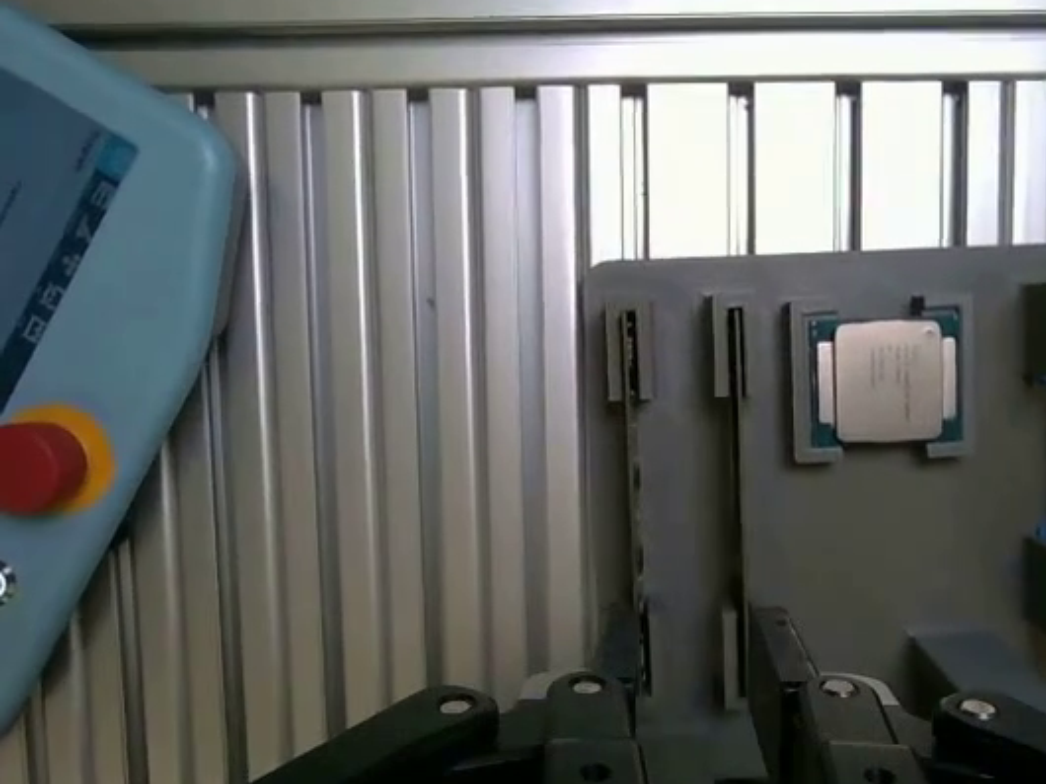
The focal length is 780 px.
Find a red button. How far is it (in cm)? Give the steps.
Pixel: (42, 455)
Opposite edges: (43, 423), (43, 512)
Apparent size = 512 − 423 = 89 px
Real size ≈ 2.8 cm
Distance from the camera = focal length × real size ÷ apparent size = 780 × 2.8 ÷ 89 = 24.5 cm
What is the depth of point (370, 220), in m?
0.292
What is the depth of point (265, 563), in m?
0.298
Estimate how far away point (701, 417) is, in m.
0.287
